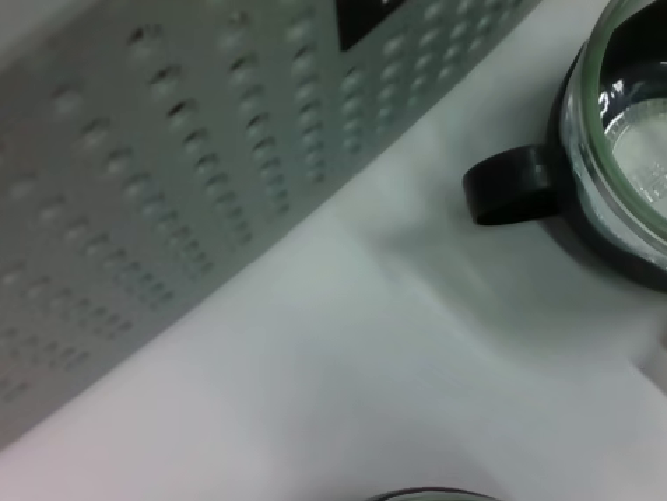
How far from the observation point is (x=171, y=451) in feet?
0.689

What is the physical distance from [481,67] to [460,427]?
0.097 metres

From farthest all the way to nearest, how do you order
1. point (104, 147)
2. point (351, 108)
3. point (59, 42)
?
point (351, 108), point (104, 147), point (59, 42)

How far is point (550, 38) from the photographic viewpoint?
0.234 m

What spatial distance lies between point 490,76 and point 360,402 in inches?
3.74

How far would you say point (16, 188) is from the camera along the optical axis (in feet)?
0.325

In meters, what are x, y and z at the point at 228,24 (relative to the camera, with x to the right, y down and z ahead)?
(-0.012, -0.027, 0.102)

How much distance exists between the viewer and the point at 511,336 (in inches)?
8.55

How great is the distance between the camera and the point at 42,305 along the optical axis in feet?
0.447

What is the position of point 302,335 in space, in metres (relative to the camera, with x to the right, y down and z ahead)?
(-0.008, 0.022, 0.216)

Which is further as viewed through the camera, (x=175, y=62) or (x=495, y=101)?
(x=495, y=101)

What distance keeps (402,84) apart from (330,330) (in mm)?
70

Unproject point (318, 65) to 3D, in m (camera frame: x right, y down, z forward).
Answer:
(-0.002, -0.029, 0.133)

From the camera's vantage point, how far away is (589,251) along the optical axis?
0.222 metres

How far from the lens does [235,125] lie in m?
0.129

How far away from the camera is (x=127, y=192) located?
0.122 m

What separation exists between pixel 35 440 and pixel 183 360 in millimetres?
39

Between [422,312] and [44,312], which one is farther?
[422,312]

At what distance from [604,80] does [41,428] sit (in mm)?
166

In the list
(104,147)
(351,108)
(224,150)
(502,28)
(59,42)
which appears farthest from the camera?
(502,28)

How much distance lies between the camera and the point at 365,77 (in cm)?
15.5

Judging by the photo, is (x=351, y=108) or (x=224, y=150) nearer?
(x=224, y=150)

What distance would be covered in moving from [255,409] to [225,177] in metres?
0.085
